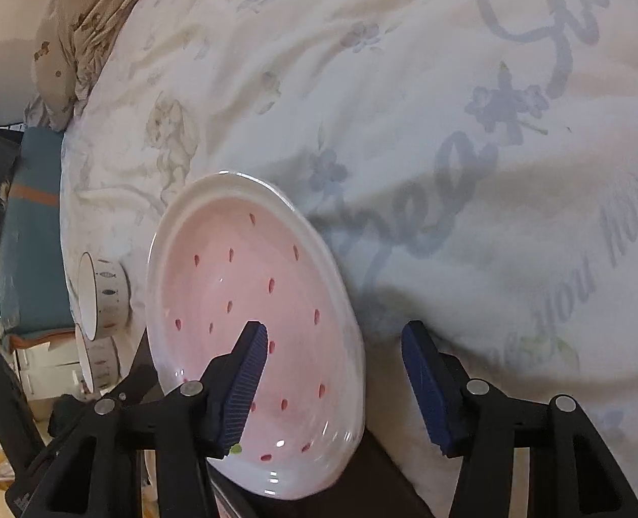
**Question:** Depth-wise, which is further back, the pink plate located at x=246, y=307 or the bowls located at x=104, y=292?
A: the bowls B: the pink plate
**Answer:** A

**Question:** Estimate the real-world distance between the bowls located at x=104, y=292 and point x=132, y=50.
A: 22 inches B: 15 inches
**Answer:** B

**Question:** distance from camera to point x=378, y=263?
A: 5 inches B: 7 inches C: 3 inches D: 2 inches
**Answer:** A

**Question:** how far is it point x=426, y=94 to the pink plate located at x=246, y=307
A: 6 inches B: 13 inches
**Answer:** A

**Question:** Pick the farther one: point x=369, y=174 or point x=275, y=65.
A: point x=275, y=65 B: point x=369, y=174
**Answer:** A

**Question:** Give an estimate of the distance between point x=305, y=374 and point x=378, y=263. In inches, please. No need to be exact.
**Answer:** 3 inches

